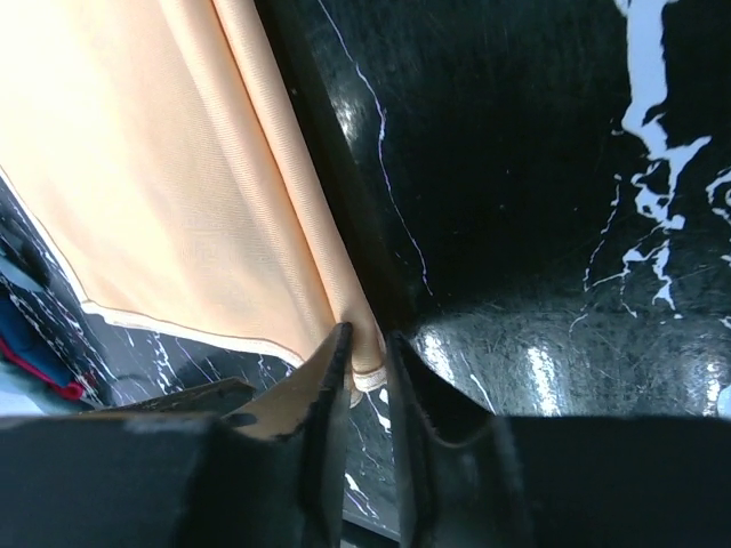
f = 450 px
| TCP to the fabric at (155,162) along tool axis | 6.6cm |
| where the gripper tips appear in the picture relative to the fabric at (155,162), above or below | below |
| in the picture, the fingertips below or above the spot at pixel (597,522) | above |
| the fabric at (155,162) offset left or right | left by 8.2cm |
